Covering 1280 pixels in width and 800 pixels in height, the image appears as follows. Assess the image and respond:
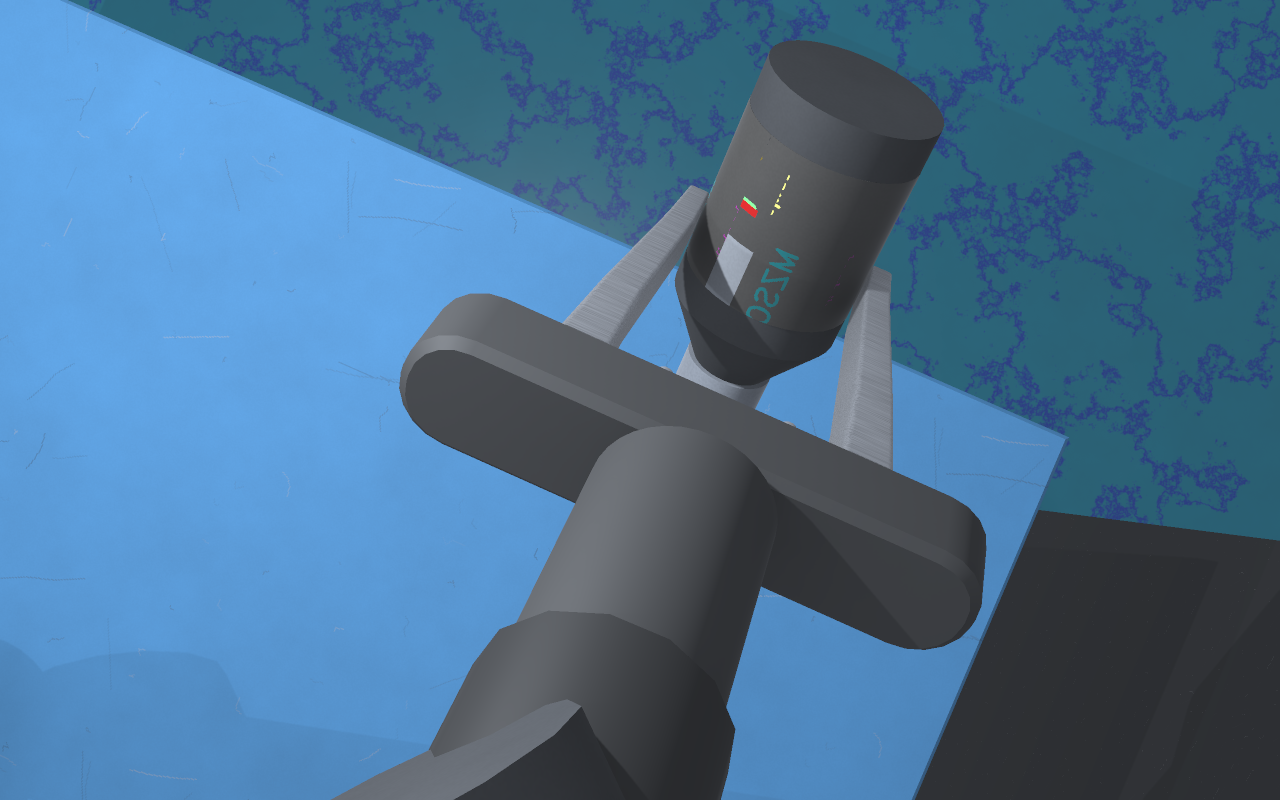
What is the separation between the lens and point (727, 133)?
58.68 inches

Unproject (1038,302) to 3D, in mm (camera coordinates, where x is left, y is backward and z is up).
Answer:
(-406, -1483, 99)

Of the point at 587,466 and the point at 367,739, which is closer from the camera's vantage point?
the point at 587,466

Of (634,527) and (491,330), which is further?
(491,330)

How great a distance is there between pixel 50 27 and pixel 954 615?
0.606 metres

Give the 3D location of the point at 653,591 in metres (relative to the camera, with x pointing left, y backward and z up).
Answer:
(-0.003, -0.288, -0.038)

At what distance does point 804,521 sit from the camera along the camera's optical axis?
34.5 centimetres

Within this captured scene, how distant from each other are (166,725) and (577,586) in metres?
0.519

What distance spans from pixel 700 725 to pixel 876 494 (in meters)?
0.103

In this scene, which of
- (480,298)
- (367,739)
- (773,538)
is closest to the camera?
(773,538)

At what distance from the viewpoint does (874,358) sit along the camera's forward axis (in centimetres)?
41.5

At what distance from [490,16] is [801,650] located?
948 mm

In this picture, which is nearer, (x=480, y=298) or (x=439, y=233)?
(x=480, y=298)

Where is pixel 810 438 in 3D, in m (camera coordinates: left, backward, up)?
(-0.042, -0.360, -0.010)

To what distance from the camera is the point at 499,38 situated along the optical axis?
1494 mm

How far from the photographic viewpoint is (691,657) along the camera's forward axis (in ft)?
0.922

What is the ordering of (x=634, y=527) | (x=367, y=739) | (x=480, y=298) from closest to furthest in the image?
(x=634, y=527)
(x=480, y=298)
(x=367, y=739)

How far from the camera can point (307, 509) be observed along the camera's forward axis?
0.742 meters

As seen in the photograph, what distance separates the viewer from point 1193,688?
35.20 inches

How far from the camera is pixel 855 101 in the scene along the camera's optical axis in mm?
425

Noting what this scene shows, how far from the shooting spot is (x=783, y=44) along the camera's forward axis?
442 mm

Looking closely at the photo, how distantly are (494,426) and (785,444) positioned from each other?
7.1 centimetres

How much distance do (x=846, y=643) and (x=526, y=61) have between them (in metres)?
0.917
